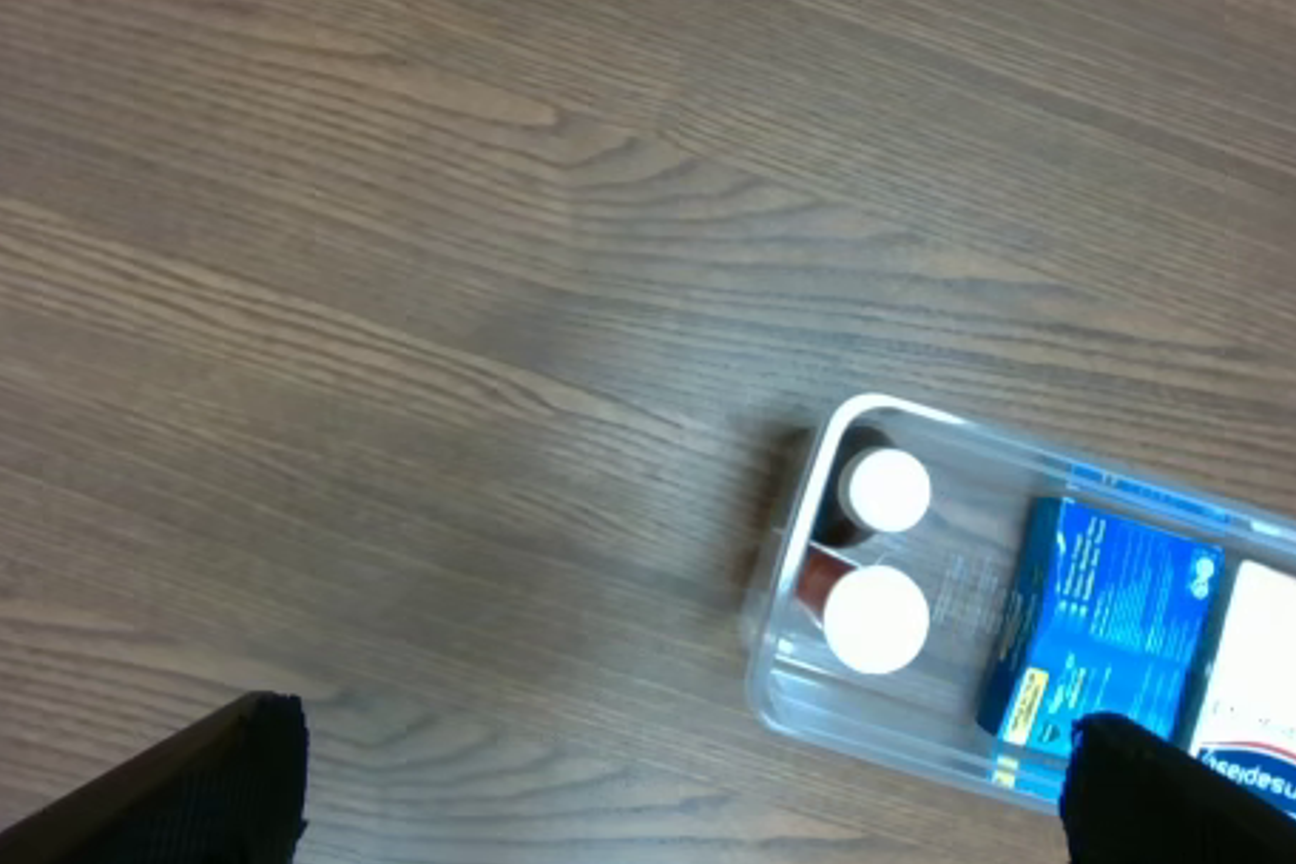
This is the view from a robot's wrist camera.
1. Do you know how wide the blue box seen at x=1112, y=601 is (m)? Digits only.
0.082
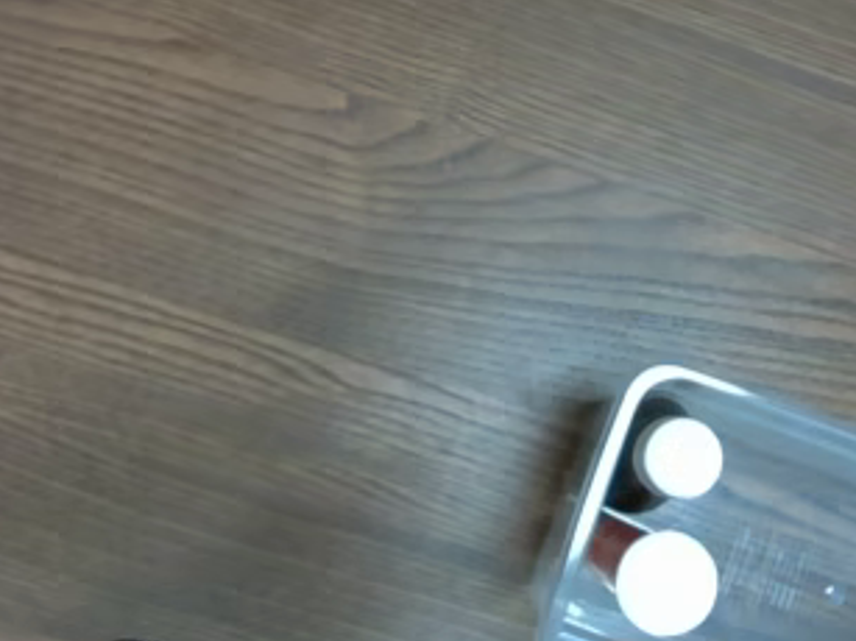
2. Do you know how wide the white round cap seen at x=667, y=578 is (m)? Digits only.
0.035
